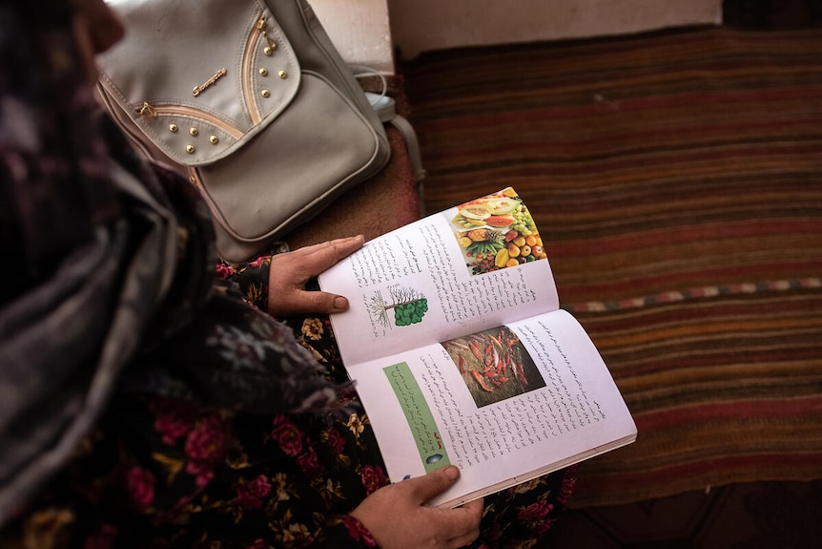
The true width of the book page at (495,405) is 0.157 m.
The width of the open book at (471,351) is 0.294 m.
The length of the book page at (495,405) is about 0.245 m.
